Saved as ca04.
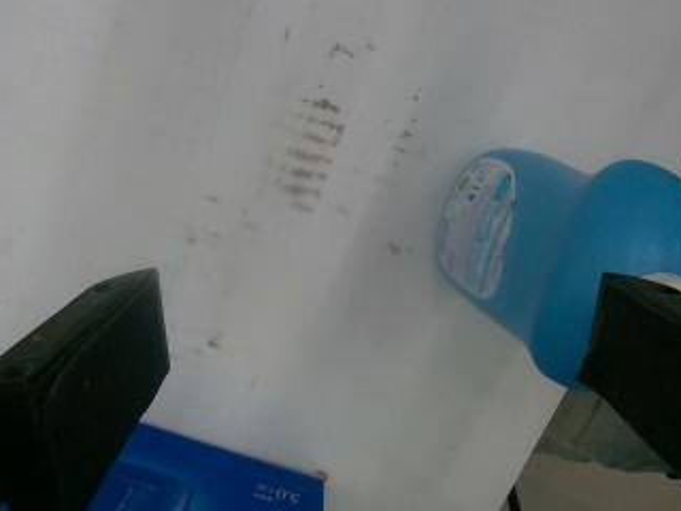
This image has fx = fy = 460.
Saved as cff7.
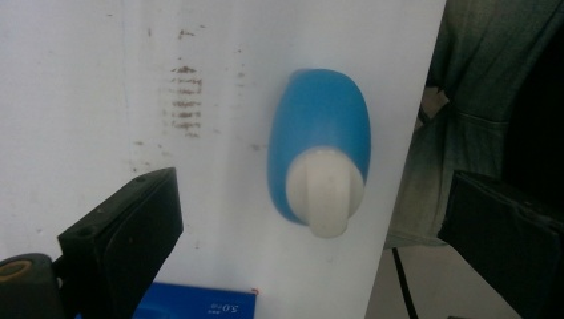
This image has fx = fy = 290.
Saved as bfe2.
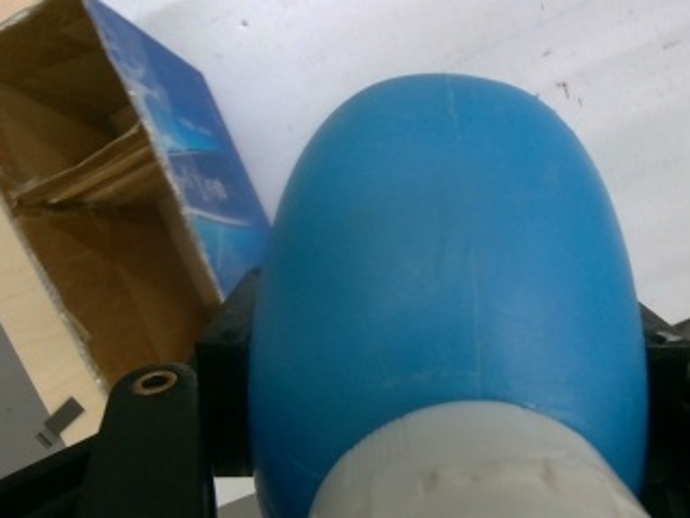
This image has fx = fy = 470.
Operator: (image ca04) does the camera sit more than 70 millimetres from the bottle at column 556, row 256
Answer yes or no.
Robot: yes
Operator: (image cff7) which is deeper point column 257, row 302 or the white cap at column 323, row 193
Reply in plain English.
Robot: Point column 257, row 302 is deeper.
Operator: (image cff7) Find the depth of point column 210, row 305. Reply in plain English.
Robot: About 337 millimetres from the camera.
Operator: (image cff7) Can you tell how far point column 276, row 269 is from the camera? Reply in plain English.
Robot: Close to 353 millimetres.
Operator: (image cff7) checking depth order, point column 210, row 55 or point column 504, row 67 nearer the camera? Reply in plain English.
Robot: That's point column 210, row 55.
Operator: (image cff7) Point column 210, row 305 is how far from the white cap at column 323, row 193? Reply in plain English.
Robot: Best guess: 290 millimetres.
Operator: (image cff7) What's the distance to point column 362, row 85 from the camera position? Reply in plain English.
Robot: It's roughly 289 millimetres from the lens.
